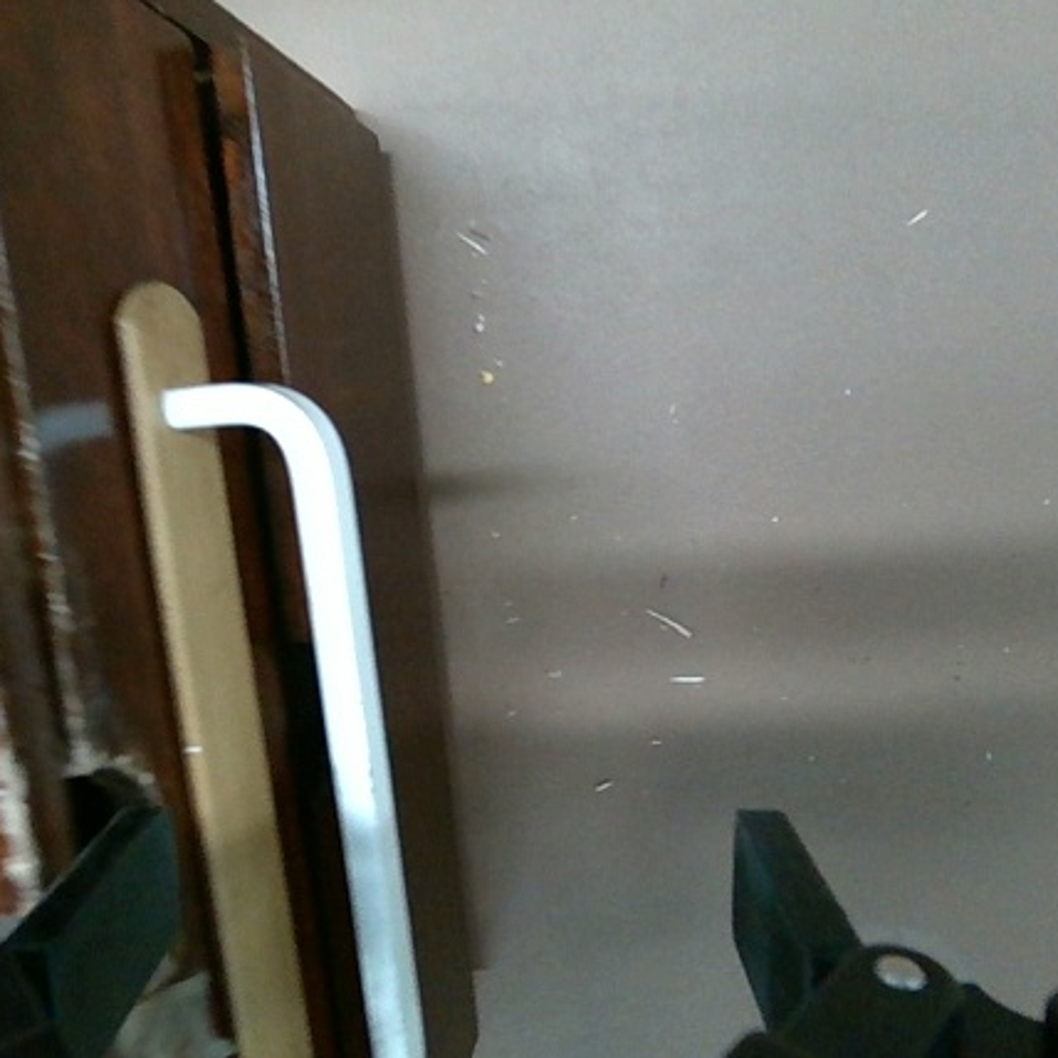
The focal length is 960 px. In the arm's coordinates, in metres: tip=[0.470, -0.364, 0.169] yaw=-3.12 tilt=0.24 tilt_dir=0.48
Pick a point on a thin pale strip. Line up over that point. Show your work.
Thin pale strip: at (203, 732)
Spot straight below the gripper: (548, 599)
Gap right in the picture ≈ -0.041 m
Gap up in the picture ≈ 0.021 m (measured parallel to the ground, though from here the point appears below the landing spot)
Picture right, in the arm's axes = (cos(yaw), sin(yaw)) = (cos(-3.12), sin(-3.12)) = (-1.000, -0.022)
Picture up, in the arm's axes = (-sin(yaw), cos(yaw)) = (0.022, -1.000)
Move = gap right × picture right + gap up × picture up = -0.041 × (-1.000, -0.022) + 0.021 × (0.022, -1.000) = (0.041, -0.020) m
Target = tip + move = (0.470, -0.364) + (0.041, -0.020) = (0.511, -0.384) m
Distance to move = √(0.041² + (-0.020)²) = 0.046 m
Lined up before the move (within 0.02 m)? 0.046 ≥ 0.02, so no
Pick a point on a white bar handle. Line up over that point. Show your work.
White bar handle: at (352, 705)
Spot straight below the gripper: (548, 599)
Gap right in the picture ≈ -0.018 m
Gap up in the picture ≈ 0.021 m (measured parallel to the ground, though from here the point appears below the landing spot)
Picture right, in the arm's axes = (cos(yaw), sin(yaw)) = (cos(-3.12), sin(-3.12)) = (-1.000, -0.022)
Picture up, in the arm's axes = (-sin(yaw), cos(yaw)) = (0.022, -1.000)
Move = gap right × picture right + gap up × picture up = -0.018 × (-1.000, -0.022) + 0.021 × (0.022, -1.000) = (0.018, -0.021) m
Target = tip + move = (0.470, -0.364) + (0.018, -0.021) = (0.488, -0.385) m
Distance to move = √(0.018² + (-0.021)²) = 0.028 m
Lined up before the move (within 0.02 m)? 0.028 ≥ 0.02, so no
